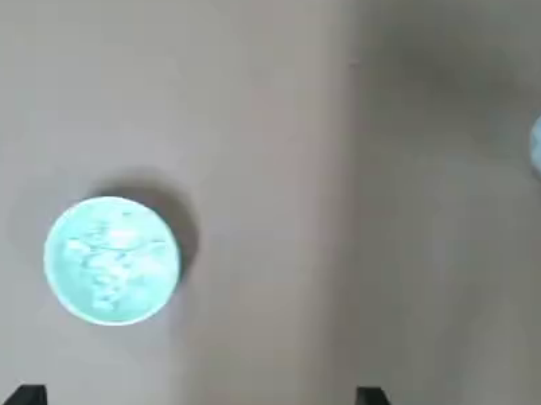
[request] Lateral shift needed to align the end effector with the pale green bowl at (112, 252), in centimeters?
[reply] left: 12.8 centimeters
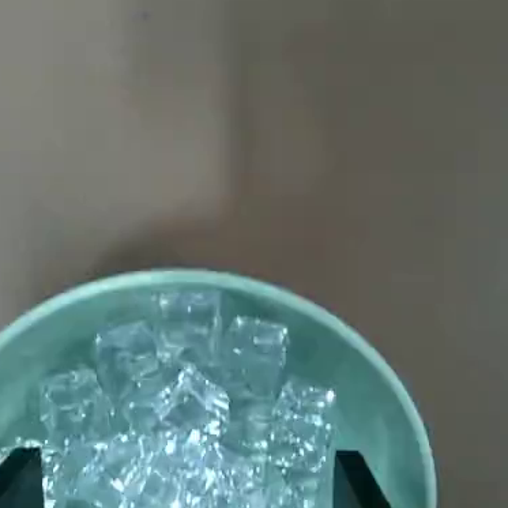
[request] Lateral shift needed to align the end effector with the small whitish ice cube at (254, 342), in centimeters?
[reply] right: 1.9 centimeters
